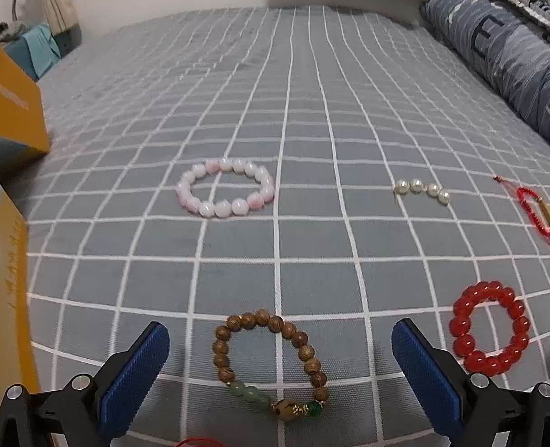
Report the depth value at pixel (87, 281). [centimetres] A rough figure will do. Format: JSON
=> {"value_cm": 16}
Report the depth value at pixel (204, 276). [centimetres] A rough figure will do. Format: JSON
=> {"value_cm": 16}
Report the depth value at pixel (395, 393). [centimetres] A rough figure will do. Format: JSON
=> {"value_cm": 12}
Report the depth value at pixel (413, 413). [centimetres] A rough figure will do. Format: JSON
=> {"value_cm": 11}
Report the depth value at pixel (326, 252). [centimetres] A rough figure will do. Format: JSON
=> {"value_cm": 18}
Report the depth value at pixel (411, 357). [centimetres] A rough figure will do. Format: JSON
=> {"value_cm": 9}
